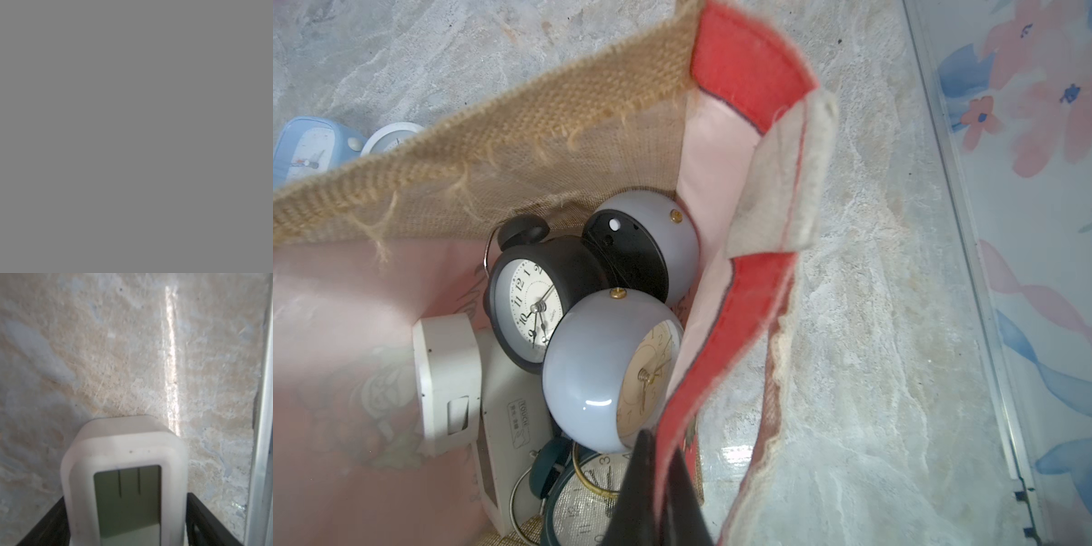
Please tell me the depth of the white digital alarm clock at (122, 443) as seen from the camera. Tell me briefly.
About 6.0cm.

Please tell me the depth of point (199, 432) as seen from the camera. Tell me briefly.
About 9.5cm.

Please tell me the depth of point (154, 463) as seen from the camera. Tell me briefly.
About 6.1cm.

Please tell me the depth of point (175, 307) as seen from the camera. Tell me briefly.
About 7.7cm.

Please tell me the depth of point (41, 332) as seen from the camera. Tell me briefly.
About 7.3cm.

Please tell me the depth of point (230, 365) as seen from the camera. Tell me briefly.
About 8.8cm.

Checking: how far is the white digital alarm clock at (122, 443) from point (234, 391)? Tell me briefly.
Close to 7.4cm.

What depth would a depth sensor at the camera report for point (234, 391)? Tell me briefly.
About 9.2cm from the camera.

